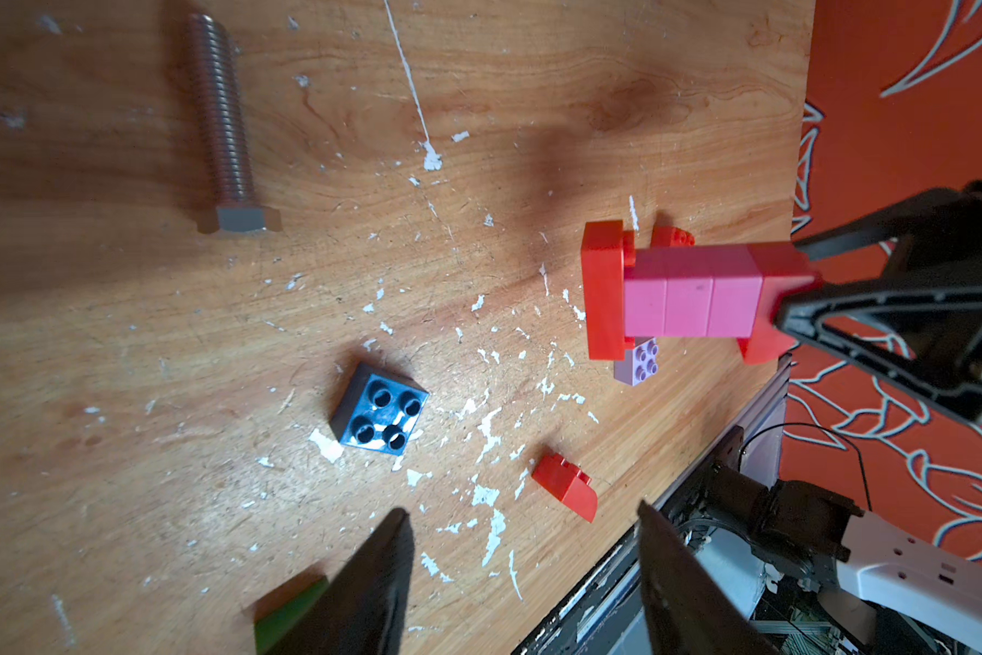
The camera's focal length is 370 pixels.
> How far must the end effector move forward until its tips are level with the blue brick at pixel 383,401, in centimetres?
approx. 7.1 centimeters
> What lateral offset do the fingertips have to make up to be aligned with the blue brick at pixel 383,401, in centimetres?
left: 6.1 centimeters
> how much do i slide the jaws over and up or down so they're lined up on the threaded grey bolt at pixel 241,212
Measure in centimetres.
left: 9.3 centimeters, up: 6.2 centimeters
